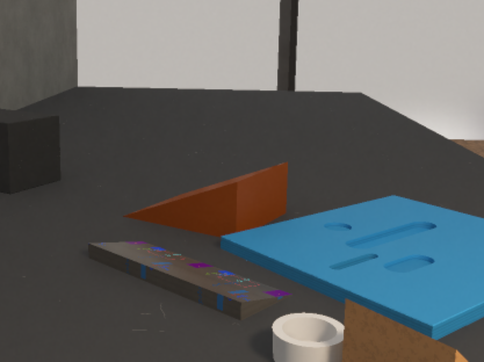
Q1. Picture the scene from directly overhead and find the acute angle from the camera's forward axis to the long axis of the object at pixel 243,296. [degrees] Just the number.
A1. 50

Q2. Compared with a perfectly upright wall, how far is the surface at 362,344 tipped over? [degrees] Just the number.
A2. 0

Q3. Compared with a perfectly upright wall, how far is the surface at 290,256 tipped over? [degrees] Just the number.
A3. 90

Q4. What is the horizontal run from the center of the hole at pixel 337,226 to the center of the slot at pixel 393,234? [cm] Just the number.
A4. 4

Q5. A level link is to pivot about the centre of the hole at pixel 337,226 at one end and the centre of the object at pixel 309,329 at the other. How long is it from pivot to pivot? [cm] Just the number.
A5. 20

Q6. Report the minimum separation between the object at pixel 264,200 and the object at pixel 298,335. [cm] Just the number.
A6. 16

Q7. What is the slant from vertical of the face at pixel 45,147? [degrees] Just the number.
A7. 0

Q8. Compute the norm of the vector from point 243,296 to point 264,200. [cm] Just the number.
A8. 17

